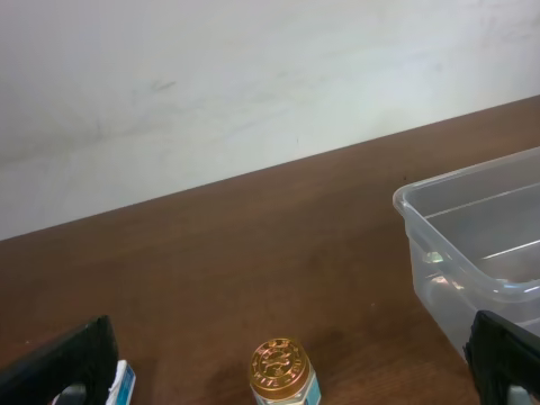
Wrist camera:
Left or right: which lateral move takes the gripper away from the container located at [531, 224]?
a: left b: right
a
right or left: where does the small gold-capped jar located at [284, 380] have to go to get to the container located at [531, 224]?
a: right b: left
a
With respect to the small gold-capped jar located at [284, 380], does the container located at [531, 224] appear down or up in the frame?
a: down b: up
b
